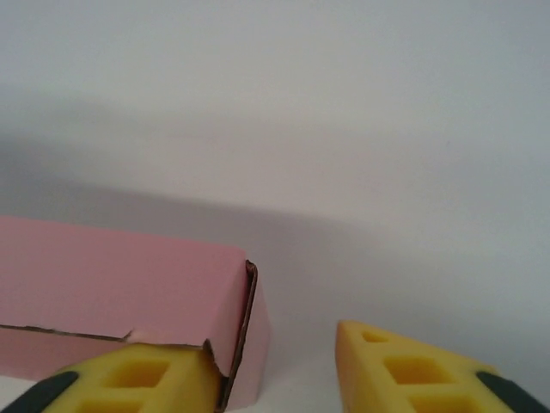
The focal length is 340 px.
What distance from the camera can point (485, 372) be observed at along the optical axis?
0.210 ft

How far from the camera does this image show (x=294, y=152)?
23.7 centimetres

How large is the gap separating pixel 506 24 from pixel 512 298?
24.1 cm

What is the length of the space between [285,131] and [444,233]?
0.127m

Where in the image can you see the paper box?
(112, 292)

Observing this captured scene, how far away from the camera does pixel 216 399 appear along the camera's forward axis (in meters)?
0.090

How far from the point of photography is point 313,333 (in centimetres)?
18.3

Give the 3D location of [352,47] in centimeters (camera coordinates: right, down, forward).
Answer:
(6.5, -13.4, 28.4)

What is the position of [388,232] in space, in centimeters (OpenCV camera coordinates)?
(6.9, 1.7, 20.7)

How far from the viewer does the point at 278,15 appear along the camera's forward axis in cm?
30.7

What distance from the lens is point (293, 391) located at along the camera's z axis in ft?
0.556

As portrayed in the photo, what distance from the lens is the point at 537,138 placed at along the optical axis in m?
0.233

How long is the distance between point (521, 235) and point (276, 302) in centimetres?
15.4

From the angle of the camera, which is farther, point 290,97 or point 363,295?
point 290,97

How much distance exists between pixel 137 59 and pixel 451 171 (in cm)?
26.7

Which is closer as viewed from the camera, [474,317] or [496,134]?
[474,317]

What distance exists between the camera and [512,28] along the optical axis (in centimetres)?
28.5

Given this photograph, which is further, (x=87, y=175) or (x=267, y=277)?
(x=87, y=175)
